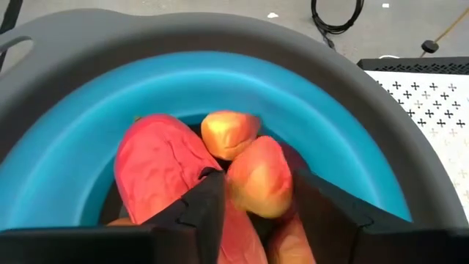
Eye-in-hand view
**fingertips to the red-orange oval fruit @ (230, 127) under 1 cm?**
no

